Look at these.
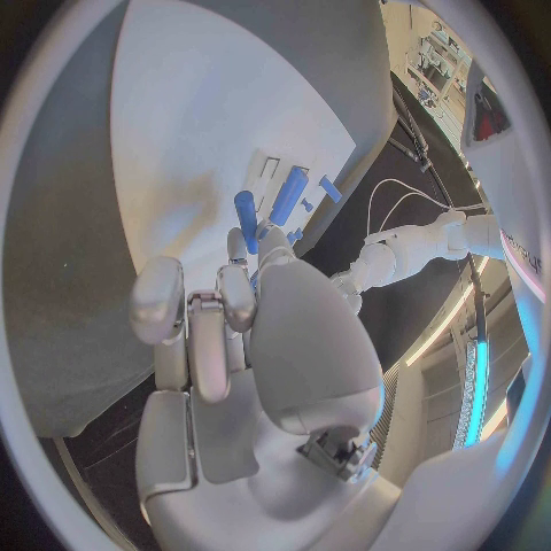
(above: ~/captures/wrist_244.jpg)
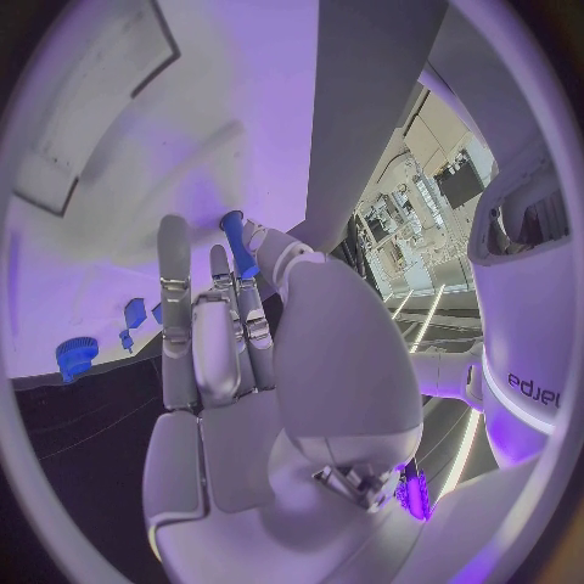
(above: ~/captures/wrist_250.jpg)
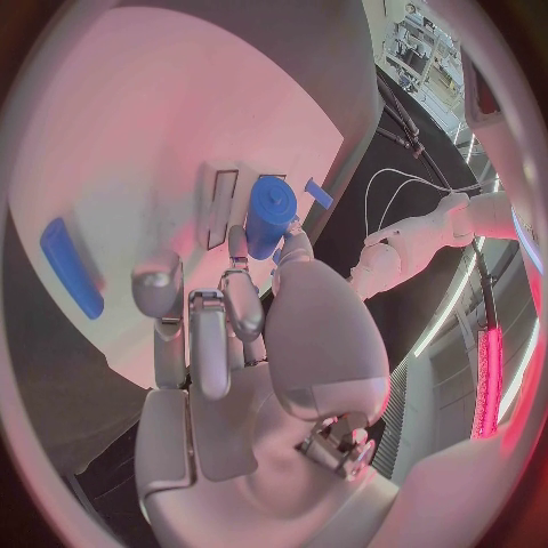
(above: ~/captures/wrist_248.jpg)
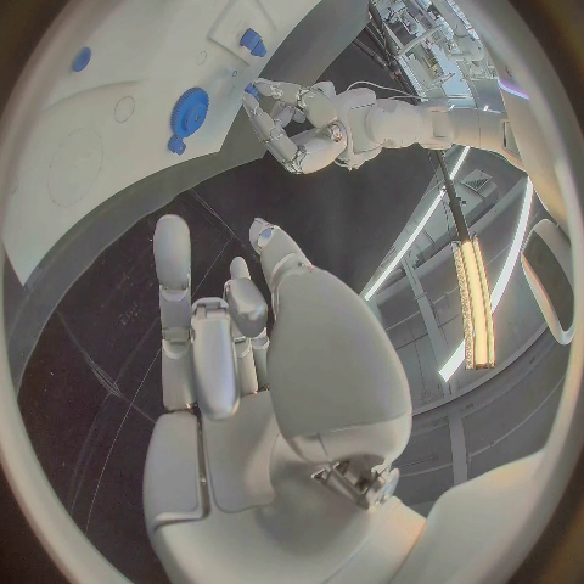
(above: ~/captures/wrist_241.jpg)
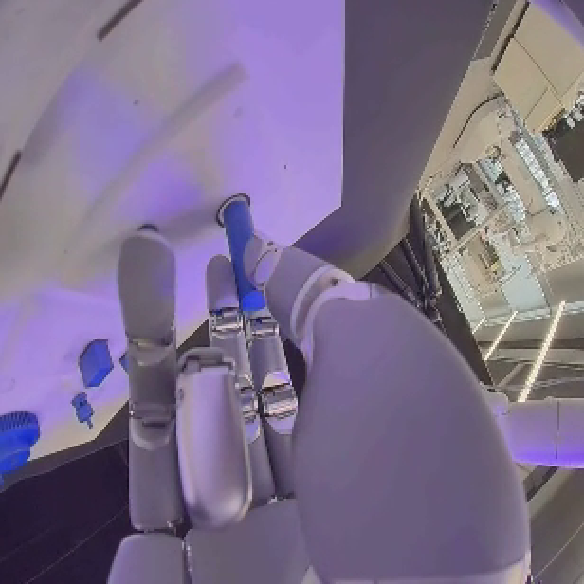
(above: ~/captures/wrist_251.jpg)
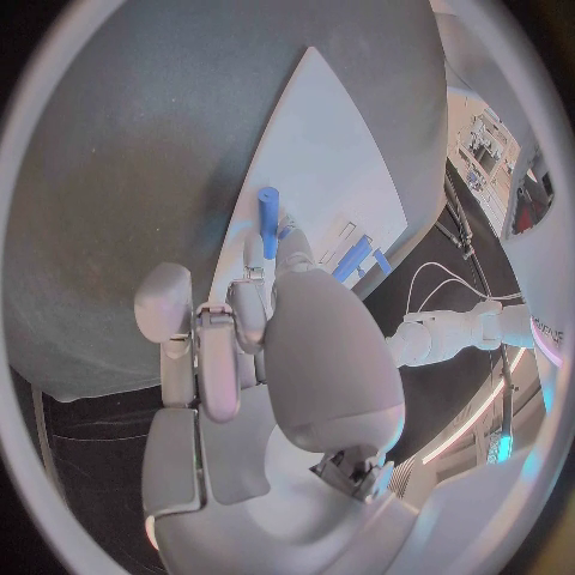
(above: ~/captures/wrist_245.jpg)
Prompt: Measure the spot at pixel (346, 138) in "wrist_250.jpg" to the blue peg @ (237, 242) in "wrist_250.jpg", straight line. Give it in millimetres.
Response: 130

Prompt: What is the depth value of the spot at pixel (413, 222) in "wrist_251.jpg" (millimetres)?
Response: 595

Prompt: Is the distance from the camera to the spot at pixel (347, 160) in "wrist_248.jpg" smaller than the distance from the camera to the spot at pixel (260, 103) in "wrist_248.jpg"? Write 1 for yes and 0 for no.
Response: 0

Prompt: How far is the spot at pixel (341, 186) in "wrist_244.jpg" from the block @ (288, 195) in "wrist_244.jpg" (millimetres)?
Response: 338

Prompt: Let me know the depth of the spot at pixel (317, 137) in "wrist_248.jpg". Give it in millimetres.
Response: 167

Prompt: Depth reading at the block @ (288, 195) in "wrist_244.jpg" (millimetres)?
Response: 166

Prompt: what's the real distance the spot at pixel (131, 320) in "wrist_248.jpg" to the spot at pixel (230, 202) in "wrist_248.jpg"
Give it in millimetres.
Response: 119

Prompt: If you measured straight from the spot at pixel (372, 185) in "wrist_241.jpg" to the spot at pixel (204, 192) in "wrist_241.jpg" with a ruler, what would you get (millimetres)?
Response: 953

